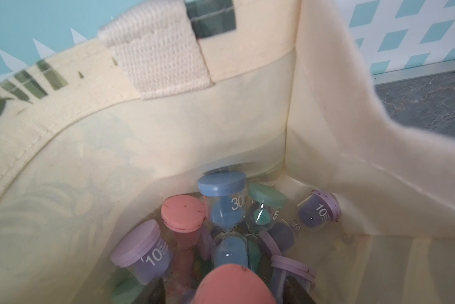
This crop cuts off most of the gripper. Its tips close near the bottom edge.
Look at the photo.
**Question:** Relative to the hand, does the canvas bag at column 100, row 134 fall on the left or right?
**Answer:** Left.

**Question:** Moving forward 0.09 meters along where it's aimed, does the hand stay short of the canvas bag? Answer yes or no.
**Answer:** No.

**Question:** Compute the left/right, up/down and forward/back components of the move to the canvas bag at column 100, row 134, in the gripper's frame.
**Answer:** Left by 0.074 meters; up by 0.053 meters; forward by 0.056 meters.

